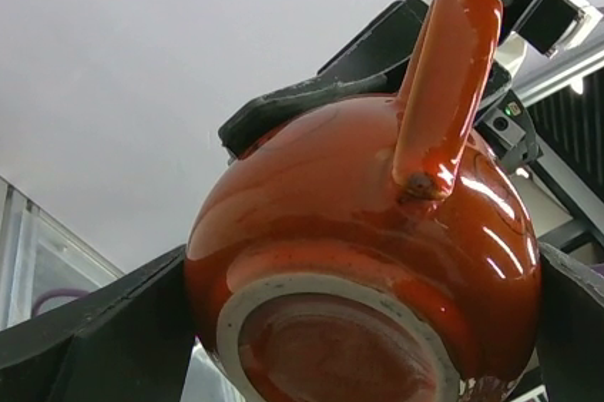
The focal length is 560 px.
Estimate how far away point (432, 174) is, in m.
0.097
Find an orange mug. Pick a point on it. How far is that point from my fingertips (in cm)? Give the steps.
Where the fingertips would meet: pixel (361, 256), depth ≈ 14.9 cm
Orange mug: pixel (351, 198), depth ≈ 10.3 cm
Ahead = object depth - fingertip depth = 10.3 - 14.9 = -4.6 cm
Right of the fingertips ≈ -0.2 cm
Down from the fingertips ≈ -1.7 cm
Total distance = √(ahead² + right² + down²) = √((-4.6)² + (-0.2)² + (-1.7)²) = 4.9 cm
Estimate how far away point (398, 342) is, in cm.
10.4
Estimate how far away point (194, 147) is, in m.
0.706
